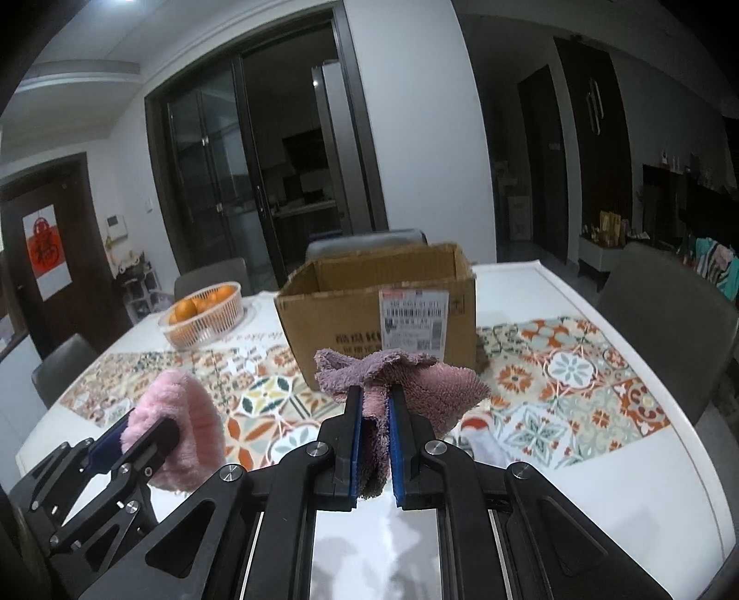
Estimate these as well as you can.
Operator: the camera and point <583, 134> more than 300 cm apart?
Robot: No.
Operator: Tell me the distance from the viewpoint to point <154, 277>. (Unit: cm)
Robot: Approximately 176.8 cm.
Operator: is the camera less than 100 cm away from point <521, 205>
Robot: No.
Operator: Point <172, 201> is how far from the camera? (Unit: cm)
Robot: 157.4 cm from the camera.
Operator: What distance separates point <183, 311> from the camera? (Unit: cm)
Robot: 61.2 cm.
